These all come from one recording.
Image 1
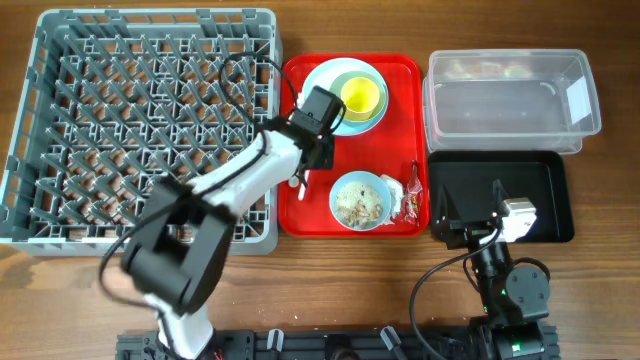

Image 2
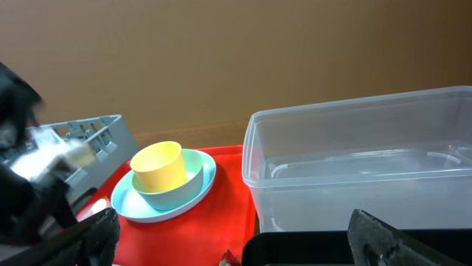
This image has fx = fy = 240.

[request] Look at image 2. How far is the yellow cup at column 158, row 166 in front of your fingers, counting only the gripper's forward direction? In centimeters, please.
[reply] 22.0
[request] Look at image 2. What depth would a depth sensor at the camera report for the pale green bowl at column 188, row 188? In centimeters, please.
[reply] 35.0
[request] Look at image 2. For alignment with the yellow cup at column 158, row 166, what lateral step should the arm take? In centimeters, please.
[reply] 10.9 left
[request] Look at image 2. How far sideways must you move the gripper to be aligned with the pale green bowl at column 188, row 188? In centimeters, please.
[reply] 6.8 left
